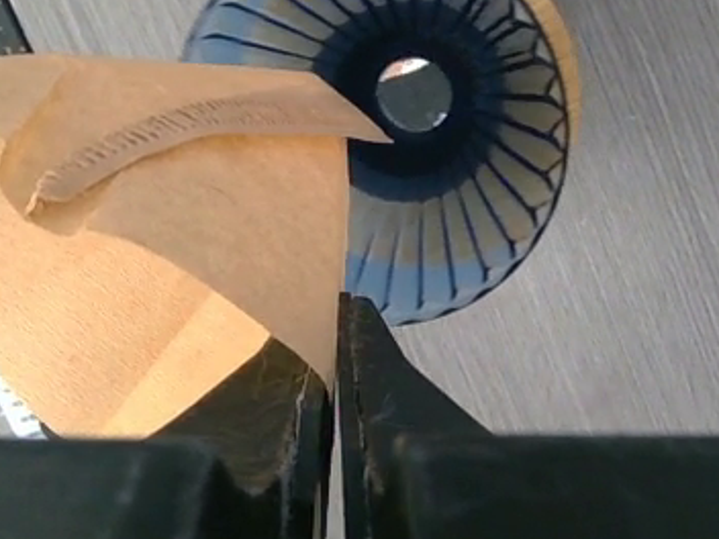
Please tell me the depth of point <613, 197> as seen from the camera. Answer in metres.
0.37
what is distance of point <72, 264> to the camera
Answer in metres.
0.14
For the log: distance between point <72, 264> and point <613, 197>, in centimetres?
28
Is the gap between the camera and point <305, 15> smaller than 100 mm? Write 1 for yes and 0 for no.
0
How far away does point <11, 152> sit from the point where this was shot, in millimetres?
118
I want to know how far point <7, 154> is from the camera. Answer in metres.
0.12
